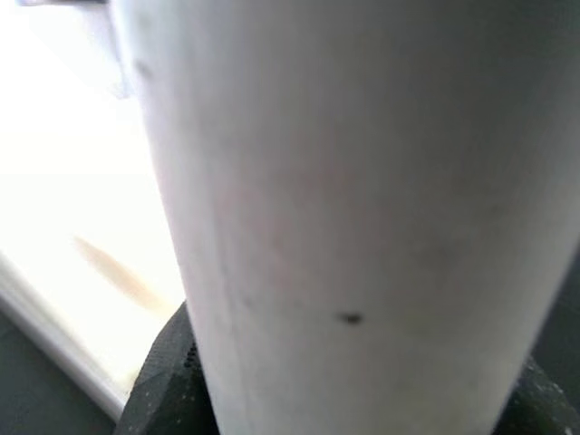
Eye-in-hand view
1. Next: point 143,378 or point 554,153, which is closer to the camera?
point 554,153
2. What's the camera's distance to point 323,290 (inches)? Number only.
1.8
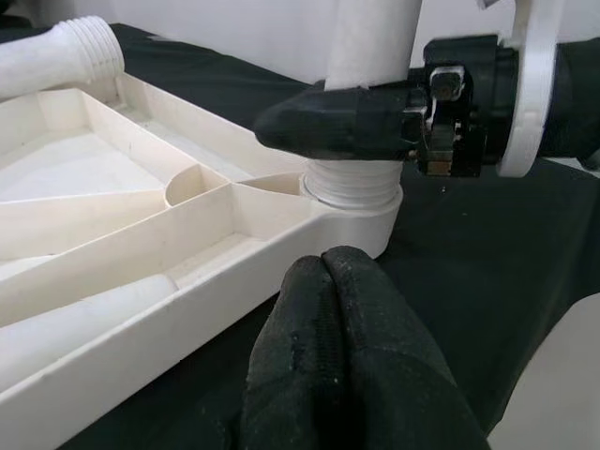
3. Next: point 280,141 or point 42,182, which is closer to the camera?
point 280,141
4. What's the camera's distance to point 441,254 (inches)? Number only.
9.8
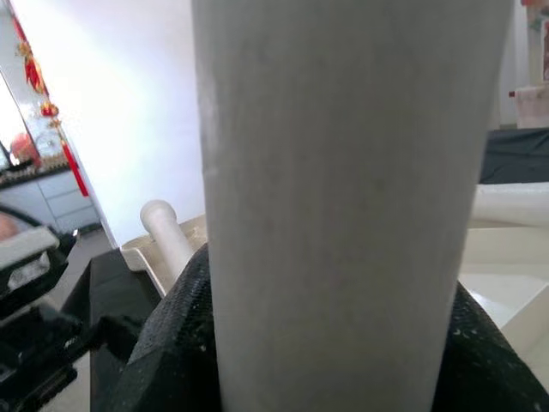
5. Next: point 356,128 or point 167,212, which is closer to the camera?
point 356,128
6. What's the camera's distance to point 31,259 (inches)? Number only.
7.4
